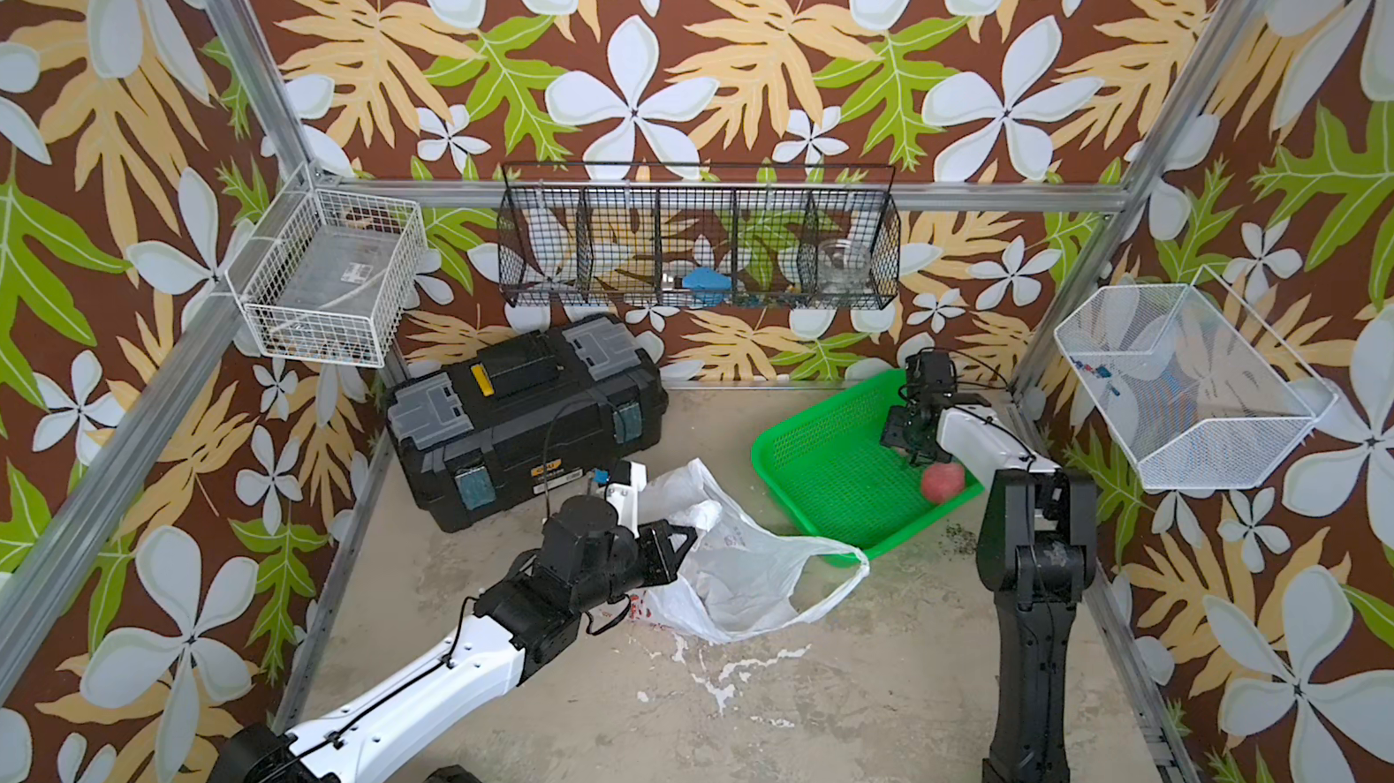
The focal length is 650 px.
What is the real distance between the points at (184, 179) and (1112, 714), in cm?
131.0
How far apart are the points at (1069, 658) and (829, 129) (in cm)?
71.8
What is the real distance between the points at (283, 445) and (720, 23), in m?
0.800
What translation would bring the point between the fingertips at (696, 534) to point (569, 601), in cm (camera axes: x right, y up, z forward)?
-12.5, -4.0, -17.6
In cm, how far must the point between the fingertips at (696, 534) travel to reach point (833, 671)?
29.7
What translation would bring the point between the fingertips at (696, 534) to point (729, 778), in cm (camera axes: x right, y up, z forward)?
4.1, -30.8, 2.2
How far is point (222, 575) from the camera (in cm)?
77.6
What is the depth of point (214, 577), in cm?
76.3
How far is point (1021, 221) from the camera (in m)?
1.005
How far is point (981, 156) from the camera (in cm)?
92.6
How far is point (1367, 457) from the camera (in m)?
0.621
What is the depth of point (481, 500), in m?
0.969
